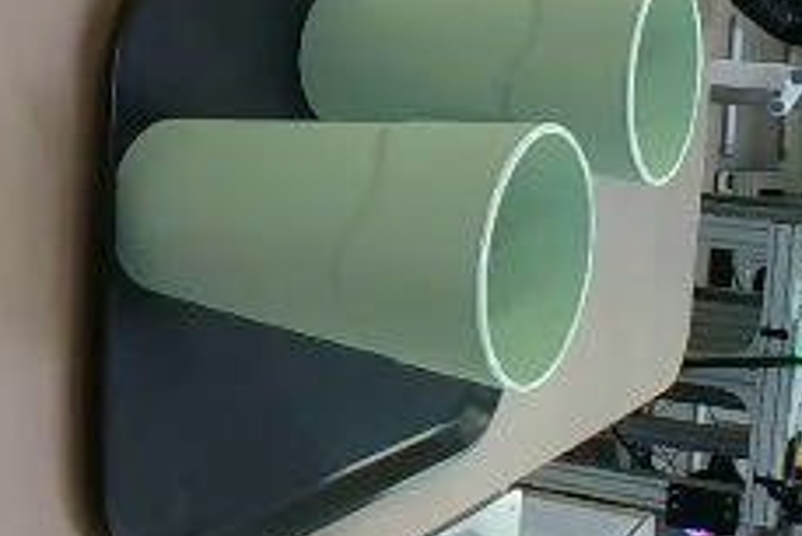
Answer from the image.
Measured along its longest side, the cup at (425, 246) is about seventeen centimetres.
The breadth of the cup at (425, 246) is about seven centimetres.
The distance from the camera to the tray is fifty-two centimetres.
